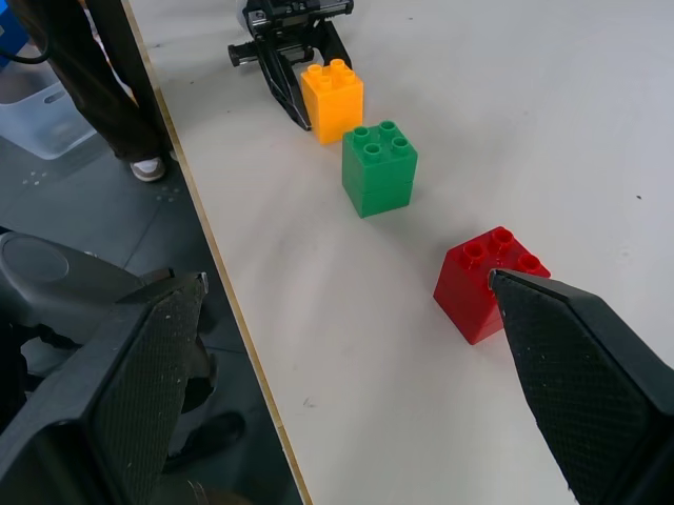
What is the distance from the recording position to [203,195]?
0.840 feet

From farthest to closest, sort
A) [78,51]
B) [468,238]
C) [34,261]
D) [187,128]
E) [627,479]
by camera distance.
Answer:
[78,51] > [34,261] > [187,128] > [468,238] > [627,479]

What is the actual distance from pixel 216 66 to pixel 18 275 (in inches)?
9.84

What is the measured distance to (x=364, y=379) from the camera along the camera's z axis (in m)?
0.19

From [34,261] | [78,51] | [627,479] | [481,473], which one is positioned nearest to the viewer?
[627,479]

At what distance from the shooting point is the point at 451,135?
29.0cm

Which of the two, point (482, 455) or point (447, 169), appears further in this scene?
point (447, 169)

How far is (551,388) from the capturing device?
0.08 metres

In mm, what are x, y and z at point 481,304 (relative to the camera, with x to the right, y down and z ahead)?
(63, 24, 172)

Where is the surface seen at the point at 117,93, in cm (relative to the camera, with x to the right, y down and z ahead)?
(-57.7, -42.1, 114.1)

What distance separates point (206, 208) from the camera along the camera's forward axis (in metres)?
0.25

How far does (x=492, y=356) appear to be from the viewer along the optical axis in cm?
19.1

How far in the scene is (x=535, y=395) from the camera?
0.08 meters

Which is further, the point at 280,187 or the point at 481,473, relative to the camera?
the point at 280,187

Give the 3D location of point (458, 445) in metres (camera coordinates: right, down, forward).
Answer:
(0.052, 0.080, 0.168)

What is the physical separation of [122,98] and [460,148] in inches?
45.68

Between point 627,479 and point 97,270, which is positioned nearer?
point 627,479

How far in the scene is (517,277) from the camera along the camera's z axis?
0.304 ft

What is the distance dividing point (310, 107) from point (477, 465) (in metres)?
0.23

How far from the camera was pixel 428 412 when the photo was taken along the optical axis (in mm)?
176

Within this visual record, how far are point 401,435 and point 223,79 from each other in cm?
29.3

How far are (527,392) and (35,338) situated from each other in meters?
0.43
